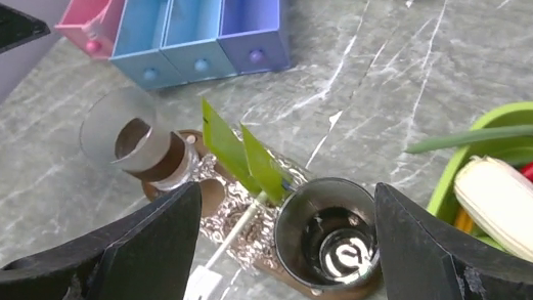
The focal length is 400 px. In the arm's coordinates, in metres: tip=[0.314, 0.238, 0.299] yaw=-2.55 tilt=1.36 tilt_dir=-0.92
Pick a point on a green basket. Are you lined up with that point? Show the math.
Green basket: pixel (516, 114)
Spot straight below the gripper: (364, 286)
Error right in the picture ≈ 0.149 m
Error up in the picture ≈ 0.136 m
Picture right, in the arm's axes = (cos(yaw), sin(yaw)) = (cos(-2.55), sin(-2.55)) = (-0.830, -0.558)
Picture up, in the arm's axes = (-sin(yaw), cos(yaw)) = (0.558, -0.830)
Move = error right * picture right + error up * picture up = 0.149 * (-0.830, -0.558) + 0.136 * (0.558, -0.830) = (-0.048, -0.196) m
Target = tip + move = (0.314, 0.238) + (-0.048, -0.196) = (0.266, 0.042) m
Distance to move = sqrt((-0.048)^2 + (-0.196)^2) = 0.202 m
Lined up (within 0.02 m)? 0.202 >= 0.02, so no
